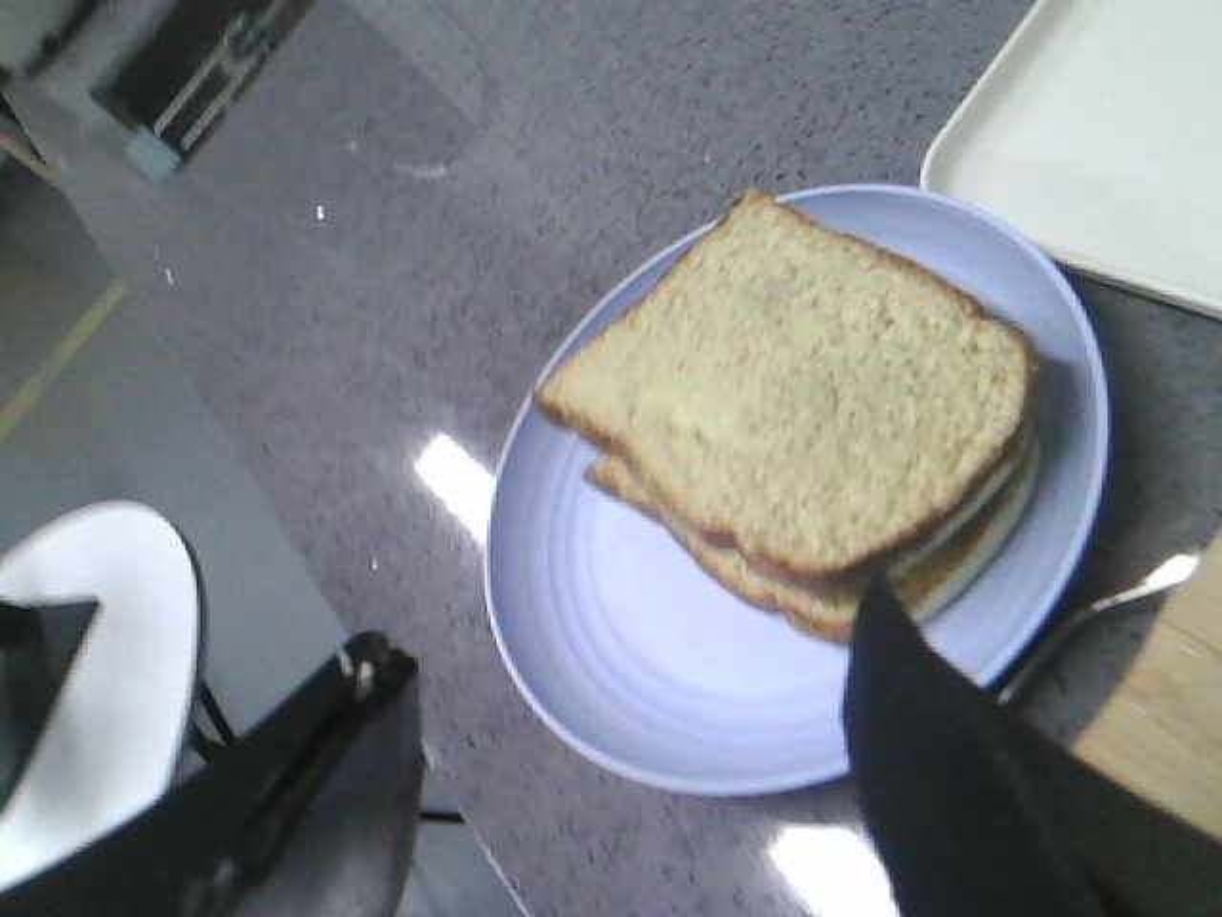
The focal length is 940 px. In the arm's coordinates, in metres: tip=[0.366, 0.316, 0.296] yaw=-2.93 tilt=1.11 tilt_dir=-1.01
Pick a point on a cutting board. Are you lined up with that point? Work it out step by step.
Cutting board: pixel (1156, 734)
Spot straight below the gripper: (1034, 912)
Gap right in the picture ≈ 0.039 m
Gap up in the picture ≈ 0.031 m
Picture right, in the arm's axes = (cos(yaw), sin(yaw)) = (cos(-2.93), sin(-2.93)) = (-0.978, -0.210)
Picture up, in the arm's axes = (-sin(yaw), cos(yaw)) = (0.210, -0.978)
Move = gap right * picture right + gap up * picture up = 0.039 * (-0.978, -0.210) + 0.031 * (0.210, -0.978) = (-0.032, -0.039) m
Target = tip + move = (0.366, 0.316) + (-0.032, -0.039) = (0.334, 0.277) m
Length of the move = sqrt((-0.032)^2 + (-0.039)^2) = 0.050 m
Lined up (within 0.02 m)? 0.050 >= 0.02, so no
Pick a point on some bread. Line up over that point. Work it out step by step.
Bread: pixel (804, 392)
Spot straight below the gripper: (1034, 912)
Gap right in the picture ≈ -0.012 m
Gap up in the picture ≈ 0.128 m
Picture right, in the arm's axes = (cos(yaw), sin(yaw)) = (cos(-2.93), sin(-2.93)) = (-0.978, -0.210)
Picture up, in the arm's axes = (-sin(yaw), cos(yaw)) = (0.210, -0.978)
Move = gap right * picture right + gap up * picture up = -0.012 * (-0.978, -0.210) + 0.128 * (0.210, -0.978) = (0.039, -0.123) m
Target = tip + move = (0.366, 0.316) + (0.039, -0.123) = (0.405, 0.193) m
Length of the move = sqrt(0.039^2 + (-0.123)^2) = 0.129 m
Already lined up (within 0.02 m)? 0.129 >= 0.02, so no
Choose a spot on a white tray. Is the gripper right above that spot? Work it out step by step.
White tray: pixel (1083, 138)
Spot straight below the gripper: (1034, 912)
Gap right in the picture ≈ 0.080 m
Gap up in the picture ≈ 0.223 m
Picture right, in the arm's axes = (cos(yaw), sin(yaw)) = (cos(-2.93), sin(-2.93)) = (-0.978, -0.210)
Picture up, in the arm's axes = (-sin(yaw), cos(yaw)) = (0.210, -0.978)
Move = gap right * picture right + gap up * picture up = 0.080 * (-0.978, -0.210) + 0.223 * (0.210, -0.978) = (-0.031, -0.235) m
Target = tip + move = (0.366, 0.316) + (-0.031, -0.235) = (0.335, 0.081) m
Length of the move = sqrt((-0.031)^2 + (-0.235)^2) = 0.237 m
Lined up (within 0.02 m)? 0.237 >= 0.02, so no
